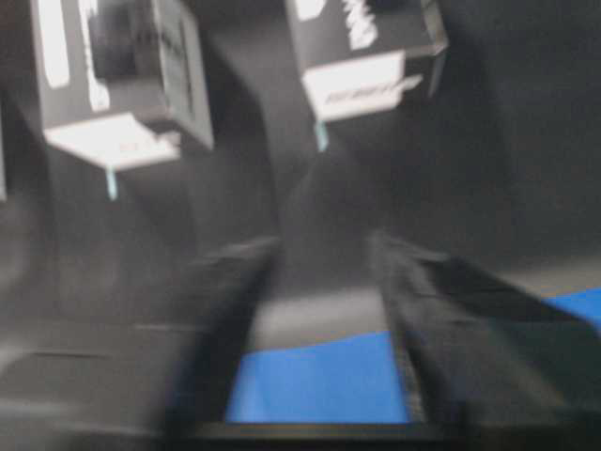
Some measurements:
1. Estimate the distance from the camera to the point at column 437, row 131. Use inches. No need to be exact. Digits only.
10
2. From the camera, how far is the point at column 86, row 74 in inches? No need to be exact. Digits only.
9
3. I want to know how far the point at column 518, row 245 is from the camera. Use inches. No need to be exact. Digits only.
9
